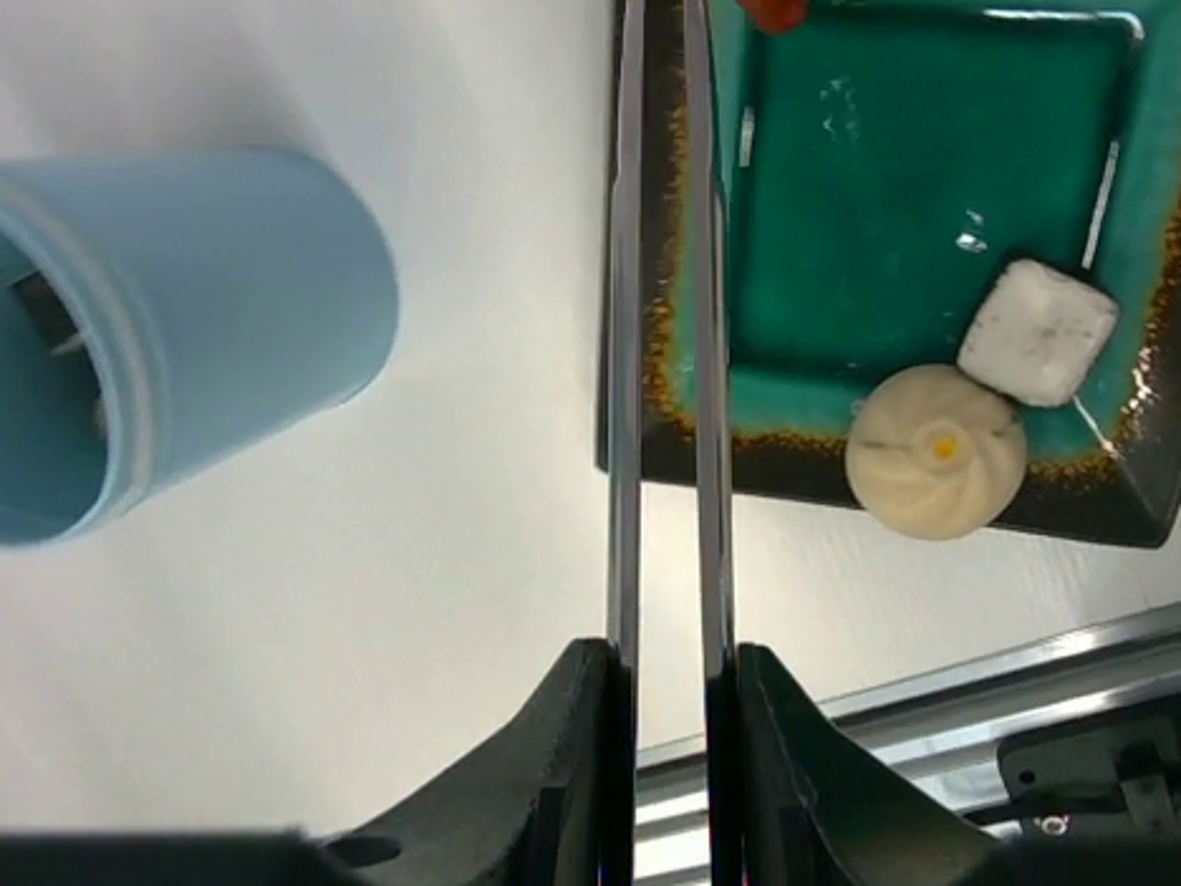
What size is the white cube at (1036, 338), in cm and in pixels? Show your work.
Real size ≈ 4.0 cm
Edges: (1009, 394), (1068, 276)
Size in the image = √((1068 − 1009)² + (394 − 276)²) = 132 px
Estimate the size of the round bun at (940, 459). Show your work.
Real size ≈ 5.7 cm
Edges: (859, 409), (1007, 501)
Size in the image = √((1007 − 859)² + (501 − 409)²) = 174 px
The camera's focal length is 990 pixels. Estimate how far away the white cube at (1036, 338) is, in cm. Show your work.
Depth = focal length × real size ÷ size in the image = 990 × 4.0 ÷ 132 = 30.0 cm
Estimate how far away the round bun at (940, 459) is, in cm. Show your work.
Depth = focal length × real size ÷ size in the image = 990 × 5.7 ÷ 174 = 32.4 cm
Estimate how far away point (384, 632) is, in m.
0.46
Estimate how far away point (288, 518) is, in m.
0.44
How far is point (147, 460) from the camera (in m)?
0.27
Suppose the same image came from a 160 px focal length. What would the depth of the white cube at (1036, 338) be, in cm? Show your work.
Depth = focal length × real size ÷ size in the image = 160 × 4.0 ÷ 132 = 4.8 cm
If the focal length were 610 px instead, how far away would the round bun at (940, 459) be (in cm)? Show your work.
Depth = focal length × real size ÷ size in the image = 610 × 5.7 ÷ 174 = 20.0 cm
